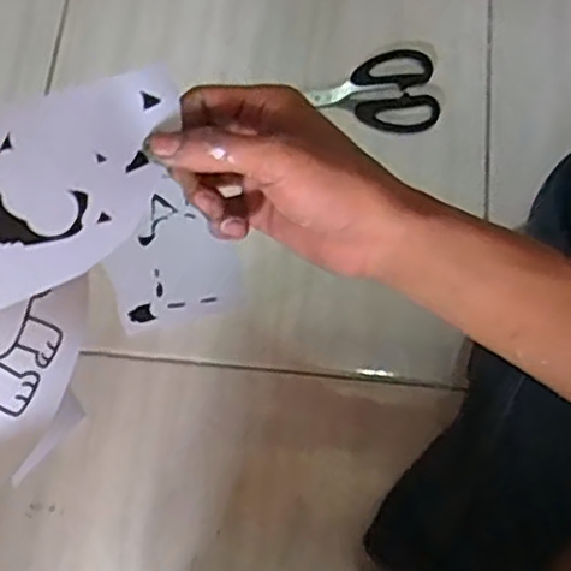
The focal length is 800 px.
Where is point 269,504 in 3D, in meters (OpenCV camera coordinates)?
(-0.012, 0.168, 0.621)

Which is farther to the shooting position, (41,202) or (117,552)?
(117,552)

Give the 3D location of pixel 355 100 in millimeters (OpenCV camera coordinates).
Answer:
(62, -164, 709)

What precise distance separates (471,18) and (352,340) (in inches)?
12.98

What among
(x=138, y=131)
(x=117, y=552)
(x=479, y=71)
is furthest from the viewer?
(x=479, y=71)

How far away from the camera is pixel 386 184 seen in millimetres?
385

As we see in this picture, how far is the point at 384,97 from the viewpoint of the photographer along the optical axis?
71.0 cm

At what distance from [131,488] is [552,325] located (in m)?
0.356

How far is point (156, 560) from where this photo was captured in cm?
59.8

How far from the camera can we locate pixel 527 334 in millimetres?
412

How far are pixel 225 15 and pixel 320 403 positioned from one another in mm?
383

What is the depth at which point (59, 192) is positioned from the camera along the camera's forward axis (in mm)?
351

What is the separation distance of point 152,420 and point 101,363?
0.203 ft

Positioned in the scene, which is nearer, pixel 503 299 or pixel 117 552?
pixel 503 299

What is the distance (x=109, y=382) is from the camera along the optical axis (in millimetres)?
641

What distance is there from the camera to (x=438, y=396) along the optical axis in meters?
0.644

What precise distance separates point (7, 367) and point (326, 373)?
1.155ft

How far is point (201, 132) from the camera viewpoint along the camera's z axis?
375 mm

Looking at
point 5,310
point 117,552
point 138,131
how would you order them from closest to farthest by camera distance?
point 5,310, point 138,131, point 117,552

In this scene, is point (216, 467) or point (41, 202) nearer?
point (41, 202)

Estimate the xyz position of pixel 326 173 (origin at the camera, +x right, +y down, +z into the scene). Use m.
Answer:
(0.019, -0.051, 0.367)

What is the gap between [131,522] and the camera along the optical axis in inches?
23.99

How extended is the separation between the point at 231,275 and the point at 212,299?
25 mm
